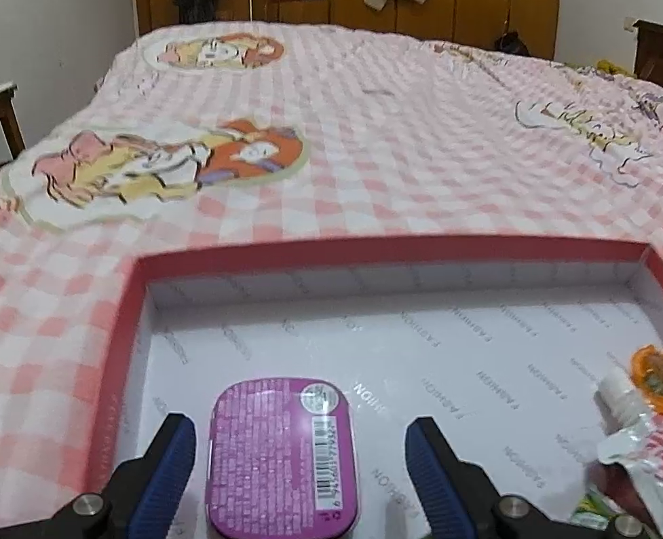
- Identify whichever of the spot at (199,98) and the spot at (352,176) lies farther from the camera.
= spot at (199,98)
- Calculate the distance from the spot at (199,98) to the spot at (363,7). I need it in cm. Round it. Just the number.
= 224
- Would you say the spot at (463,337) or the spot at (155,239) is farther from the camera?
= spot at (155,239)
